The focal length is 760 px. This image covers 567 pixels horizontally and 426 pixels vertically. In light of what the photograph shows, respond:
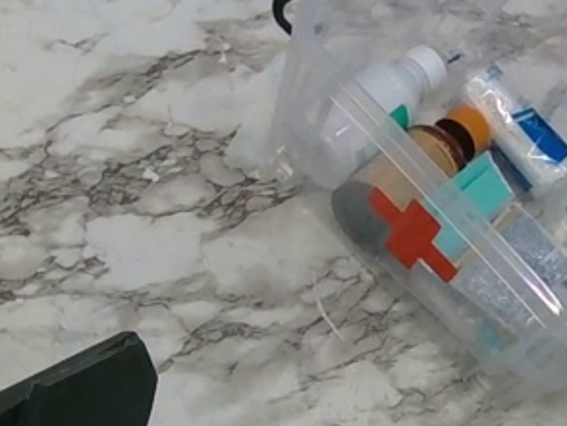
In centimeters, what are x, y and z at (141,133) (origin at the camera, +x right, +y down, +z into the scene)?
(-7.5, -4.2, 42.7)

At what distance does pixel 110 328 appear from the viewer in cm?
38.2

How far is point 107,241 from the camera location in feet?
1.309

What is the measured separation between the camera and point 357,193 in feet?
1.251

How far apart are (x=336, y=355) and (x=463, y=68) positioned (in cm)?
20.7

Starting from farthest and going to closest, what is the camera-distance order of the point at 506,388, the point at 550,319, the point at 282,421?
the point at 506,388
the point at 282,421
the point at 550,319

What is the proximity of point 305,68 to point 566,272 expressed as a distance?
0.574 ft

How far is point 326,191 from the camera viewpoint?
406 millimetres

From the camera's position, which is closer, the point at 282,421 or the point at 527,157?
the point at 282,421

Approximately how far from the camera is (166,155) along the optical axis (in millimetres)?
424

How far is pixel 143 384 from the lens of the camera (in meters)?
0.148

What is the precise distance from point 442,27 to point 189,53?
0.165m

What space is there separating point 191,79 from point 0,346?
0.175 m

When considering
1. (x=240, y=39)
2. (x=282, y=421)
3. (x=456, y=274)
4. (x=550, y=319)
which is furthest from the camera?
(x=240, y=39)

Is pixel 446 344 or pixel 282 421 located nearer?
pixel 282 421

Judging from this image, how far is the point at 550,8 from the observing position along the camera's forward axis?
520mm

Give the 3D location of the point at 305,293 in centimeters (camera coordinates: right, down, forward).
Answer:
(1.3, 4.3, 40.5)

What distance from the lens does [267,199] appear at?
1.389 feet

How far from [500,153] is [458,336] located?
0.383 ft

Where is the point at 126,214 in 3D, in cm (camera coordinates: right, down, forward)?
(-7.9, 0.2, 40.6)

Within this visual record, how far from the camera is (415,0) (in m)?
0.471

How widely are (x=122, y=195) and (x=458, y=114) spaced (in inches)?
7.45

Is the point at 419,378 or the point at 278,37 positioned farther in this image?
the point at 278,37
